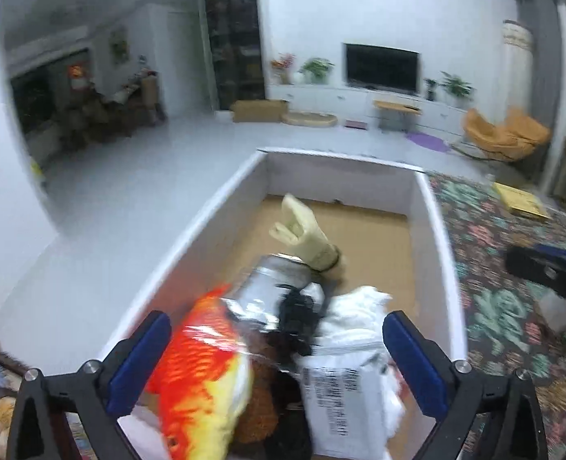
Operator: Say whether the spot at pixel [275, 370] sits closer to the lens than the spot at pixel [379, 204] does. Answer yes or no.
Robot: Yes.
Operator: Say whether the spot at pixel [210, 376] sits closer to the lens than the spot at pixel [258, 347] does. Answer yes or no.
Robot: Yes.
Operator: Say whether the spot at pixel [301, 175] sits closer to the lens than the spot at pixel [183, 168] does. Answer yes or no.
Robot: Yes.
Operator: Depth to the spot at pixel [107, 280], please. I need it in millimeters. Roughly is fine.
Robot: Around 1188 millimeters.
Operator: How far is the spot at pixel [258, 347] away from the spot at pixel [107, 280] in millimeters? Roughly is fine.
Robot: Around 1421 millimeters.
